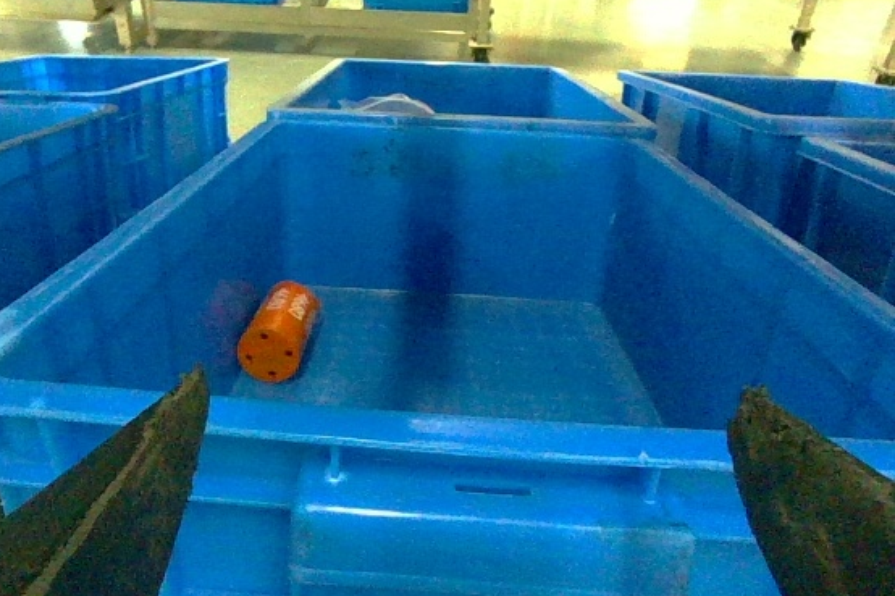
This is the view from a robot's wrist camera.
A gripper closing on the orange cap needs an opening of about 4.2 cm.
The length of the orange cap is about 7.7 cm.
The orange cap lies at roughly 44.6 cm from the camera.
